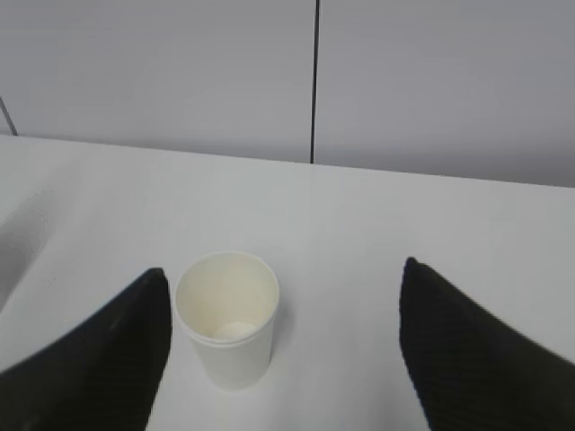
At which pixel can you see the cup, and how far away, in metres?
(226,316), 0.372 metres

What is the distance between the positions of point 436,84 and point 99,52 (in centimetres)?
37.9

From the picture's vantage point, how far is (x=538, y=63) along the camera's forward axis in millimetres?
452

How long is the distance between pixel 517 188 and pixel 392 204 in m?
0.149

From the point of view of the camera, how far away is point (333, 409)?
335 millimetres

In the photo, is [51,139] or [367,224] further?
[51,139]

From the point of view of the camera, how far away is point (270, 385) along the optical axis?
0.350m

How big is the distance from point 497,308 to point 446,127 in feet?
0.707

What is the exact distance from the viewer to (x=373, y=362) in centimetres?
36.2

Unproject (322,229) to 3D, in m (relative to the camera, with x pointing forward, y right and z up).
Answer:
(0.472, 0.036, -0.033)

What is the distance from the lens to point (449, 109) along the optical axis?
1.633 ft

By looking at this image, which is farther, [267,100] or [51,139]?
[51,139]

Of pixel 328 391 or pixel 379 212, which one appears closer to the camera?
pixel 328 391

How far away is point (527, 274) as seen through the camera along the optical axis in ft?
1.390

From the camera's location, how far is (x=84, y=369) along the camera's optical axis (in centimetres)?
7.3

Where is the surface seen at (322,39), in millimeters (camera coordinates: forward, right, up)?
(459, 34, 166)

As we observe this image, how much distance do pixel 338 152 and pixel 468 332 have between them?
0.476 meters

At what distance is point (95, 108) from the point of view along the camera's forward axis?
1.842 ft
